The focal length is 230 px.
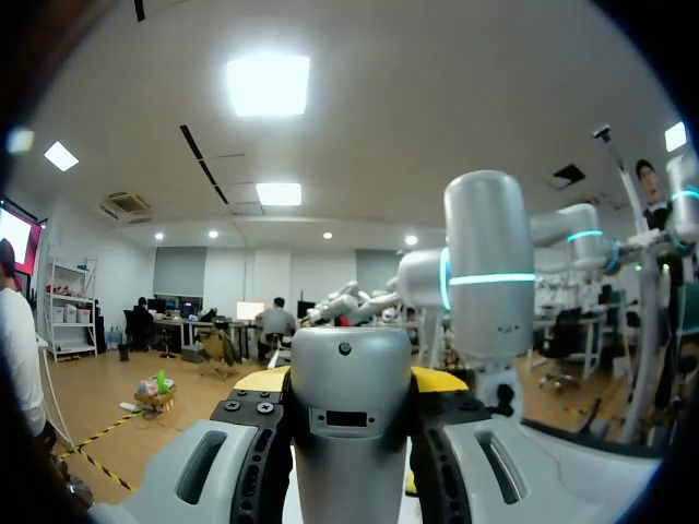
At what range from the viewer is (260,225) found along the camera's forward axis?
3.800 metres

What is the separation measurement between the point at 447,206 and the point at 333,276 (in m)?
4.570

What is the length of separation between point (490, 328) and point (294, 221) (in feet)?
12.709

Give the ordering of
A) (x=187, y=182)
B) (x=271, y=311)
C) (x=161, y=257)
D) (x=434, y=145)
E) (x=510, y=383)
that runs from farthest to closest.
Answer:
(x=161, y=257), (x=271, y=311), (x=187, y=182), (x=434, y=145), (x=510, y=383)

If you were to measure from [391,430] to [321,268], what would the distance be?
473.7 centimetres

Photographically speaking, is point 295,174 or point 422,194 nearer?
point 295,174

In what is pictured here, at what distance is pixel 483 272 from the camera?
189 mm

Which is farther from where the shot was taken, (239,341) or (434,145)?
(239,341)

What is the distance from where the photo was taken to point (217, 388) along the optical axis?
2.317 meters

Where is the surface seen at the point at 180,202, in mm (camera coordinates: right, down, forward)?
(-2687, -1046, 2712)

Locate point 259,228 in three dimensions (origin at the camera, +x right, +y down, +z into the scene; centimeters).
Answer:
(-175.3, -76.3, 394.5)

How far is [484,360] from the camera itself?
188 mm

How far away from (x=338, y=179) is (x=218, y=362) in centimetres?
352.2

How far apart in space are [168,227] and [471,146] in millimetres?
5117

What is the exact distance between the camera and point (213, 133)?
160.4cm

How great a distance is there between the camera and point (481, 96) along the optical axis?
127.8cm

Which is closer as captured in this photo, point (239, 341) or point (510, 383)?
point (510, 383)

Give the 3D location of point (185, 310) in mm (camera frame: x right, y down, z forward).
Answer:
(-3779, 897, 4084)

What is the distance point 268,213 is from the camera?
140.61 inches

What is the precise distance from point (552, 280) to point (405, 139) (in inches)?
114.08

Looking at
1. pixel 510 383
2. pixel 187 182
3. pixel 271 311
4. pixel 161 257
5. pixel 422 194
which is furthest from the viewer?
pixel 161 257

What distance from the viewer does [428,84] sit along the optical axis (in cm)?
127.4

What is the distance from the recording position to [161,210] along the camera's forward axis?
277.0 centimetres
